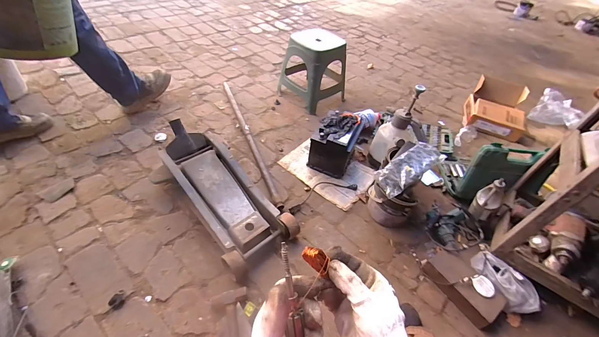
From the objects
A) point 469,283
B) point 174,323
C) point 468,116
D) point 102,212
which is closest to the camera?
point 174,323

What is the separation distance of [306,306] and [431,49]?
216.7 cm

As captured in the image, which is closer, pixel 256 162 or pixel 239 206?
pixel 239 206

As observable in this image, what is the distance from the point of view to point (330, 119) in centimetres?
110.8

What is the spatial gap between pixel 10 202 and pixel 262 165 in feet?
2.86

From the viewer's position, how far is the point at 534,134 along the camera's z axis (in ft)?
5.22

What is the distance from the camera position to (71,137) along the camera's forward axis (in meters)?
1.19

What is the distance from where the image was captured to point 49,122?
3.966 feet

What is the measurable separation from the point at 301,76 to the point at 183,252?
1.22m

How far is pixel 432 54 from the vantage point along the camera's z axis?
194.5 centimetres

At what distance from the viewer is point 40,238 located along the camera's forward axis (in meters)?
0.88

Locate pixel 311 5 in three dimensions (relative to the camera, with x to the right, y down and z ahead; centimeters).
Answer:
(10.9, -143.4, 243.4)

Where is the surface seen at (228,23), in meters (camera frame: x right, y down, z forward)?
(-0.528, -1.080, 2.065)

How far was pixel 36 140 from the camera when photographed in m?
1.16

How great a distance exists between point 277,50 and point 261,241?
55.98 inches

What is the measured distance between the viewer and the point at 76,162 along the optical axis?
1099 millimetres

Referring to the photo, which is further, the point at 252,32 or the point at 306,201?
the point at 252,32

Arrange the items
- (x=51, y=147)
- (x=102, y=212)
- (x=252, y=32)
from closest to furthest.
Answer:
1. (x=102, y=212)
2. (x=51, y=147)
3. (x=252, y=32)

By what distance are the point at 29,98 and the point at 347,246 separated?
62.85 inches

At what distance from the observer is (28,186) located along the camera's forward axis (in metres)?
1.00

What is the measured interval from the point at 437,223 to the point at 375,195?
24.5 cm

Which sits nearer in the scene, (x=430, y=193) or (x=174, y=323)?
(x=174, y=323)

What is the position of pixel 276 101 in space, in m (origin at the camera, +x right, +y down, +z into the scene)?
(-0.123, -0.365, 1.501)
